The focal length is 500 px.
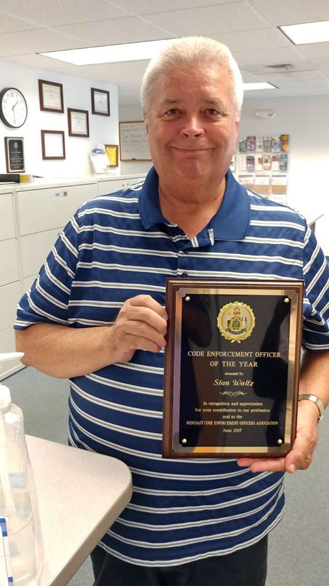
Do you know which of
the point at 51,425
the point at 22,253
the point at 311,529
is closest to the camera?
the point at 311,529

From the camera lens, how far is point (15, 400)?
139 inches

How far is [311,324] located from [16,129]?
4165 mm

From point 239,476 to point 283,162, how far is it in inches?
303

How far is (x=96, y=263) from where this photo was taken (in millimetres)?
1087

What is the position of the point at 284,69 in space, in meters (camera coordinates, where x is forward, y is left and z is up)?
(5.27, -1.26, 2.34)

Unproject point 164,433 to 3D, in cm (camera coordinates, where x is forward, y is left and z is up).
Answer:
(90, 0, -25)

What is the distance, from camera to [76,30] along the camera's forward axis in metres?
3.51

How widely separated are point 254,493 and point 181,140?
2.51 feet

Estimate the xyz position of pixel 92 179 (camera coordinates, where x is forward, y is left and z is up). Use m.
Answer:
(4.60, 0.65, 1.03)

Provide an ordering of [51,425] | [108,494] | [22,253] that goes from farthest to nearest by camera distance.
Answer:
[22,253], [51,425], [108,494]

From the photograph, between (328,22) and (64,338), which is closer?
(64,338)

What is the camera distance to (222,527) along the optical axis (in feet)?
3.49

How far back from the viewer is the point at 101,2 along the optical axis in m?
2.90

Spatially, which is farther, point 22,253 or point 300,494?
point 22,253

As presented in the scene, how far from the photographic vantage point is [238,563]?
111 centimetres

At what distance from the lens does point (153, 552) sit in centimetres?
106

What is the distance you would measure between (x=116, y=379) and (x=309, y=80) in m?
6.09

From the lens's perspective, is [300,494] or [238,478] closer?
[238,478]

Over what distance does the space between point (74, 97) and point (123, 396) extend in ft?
16.3

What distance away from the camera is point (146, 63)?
15.6 ft

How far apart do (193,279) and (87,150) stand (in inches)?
205

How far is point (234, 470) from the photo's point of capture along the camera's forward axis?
1.06 metres
